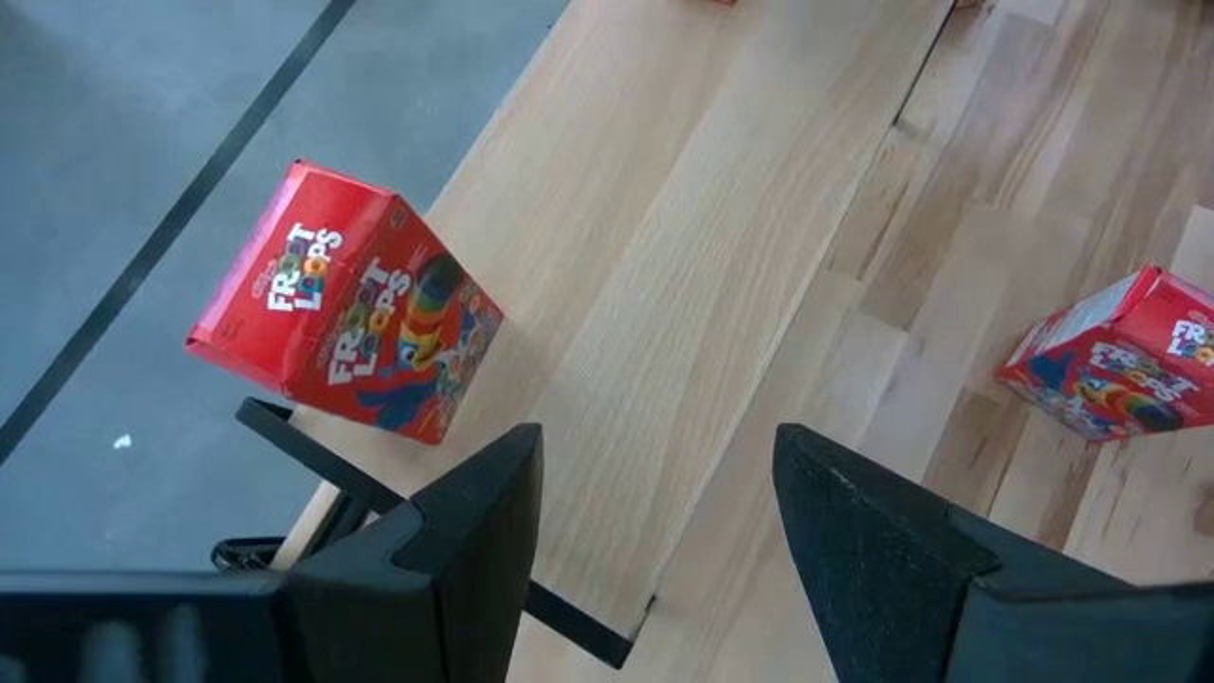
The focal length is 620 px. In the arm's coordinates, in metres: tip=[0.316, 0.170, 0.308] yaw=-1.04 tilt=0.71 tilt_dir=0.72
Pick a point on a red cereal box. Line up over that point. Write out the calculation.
Red cereal box: at (353, 304)
Going straight down, the gripper lands at: (705, 539)
Gap right in the picture ≈ -0.103 m
Gap up in the picture ≈ 0.061 m
Picture right, in the arm's axes = (cos(yaw), sin(yaw)) = (cos(-1.04), sin(-1.04)) = (0.506, -0.862)
Picture up, in the arm's axes = (-sin(yaw), cos(yaw)) = (0.862, 0.506)
Move = gap right · picture right + gap up · picture up = -0.103 · (0.506, -0.862) + 0.061 · (0.862, 0.506) = (0.000, 0.120) m
Goal = tip + move = (0.316, 0.170) + (0.000, 0.120) = (0.316, 0.290) m
Distance to move = √(0.000² + 0.120²) = 0.120 m
Lined up before moving (within 0.02 m)? 0.120 ≥ 0.02, so no
